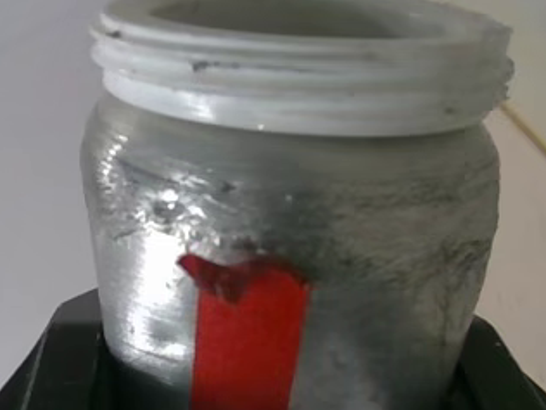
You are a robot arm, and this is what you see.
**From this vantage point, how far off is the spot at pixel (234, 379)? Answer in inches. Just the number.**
2.5

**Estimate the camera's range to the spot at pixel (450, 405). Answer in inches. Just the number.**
2.9

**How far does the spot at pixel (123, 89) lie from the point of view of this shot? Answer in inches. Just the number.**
2.5

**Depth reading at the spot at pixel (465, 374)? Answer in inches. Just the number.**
3.0

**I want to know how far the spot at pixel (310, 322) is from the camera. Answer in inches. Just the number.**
2.4

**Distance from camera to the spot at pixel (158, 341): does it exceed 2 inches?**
Yes.

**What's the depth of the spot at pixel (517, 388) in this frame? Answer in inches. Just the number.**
2.9

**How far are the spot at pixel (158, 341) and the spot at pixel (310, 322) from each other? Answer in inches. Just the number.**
0.6

